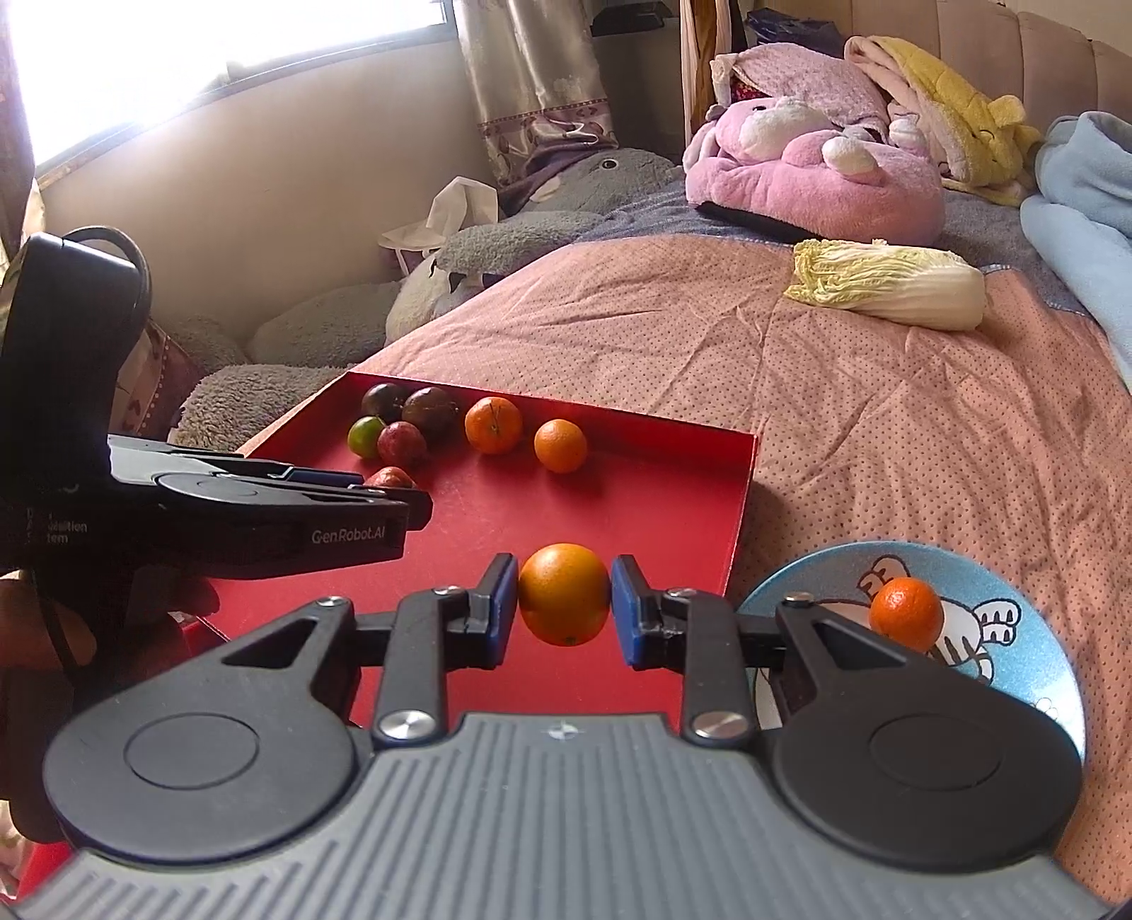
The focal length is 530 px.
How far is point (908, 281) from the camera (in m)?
0.403
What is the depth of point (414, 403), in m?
0.371
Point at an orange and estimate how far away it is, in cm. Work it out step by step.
Pixel: (564, 582)
Endpoints: (564, 543), (564, 645)
Span in pixels = 645 - 543 = 102 px
True span ≈ 2.7 cm
Depth = focal length · true span / span in pixels = 530 · 2.7 / 102 = 14.0 cm
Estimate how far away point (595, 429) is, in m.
0.354
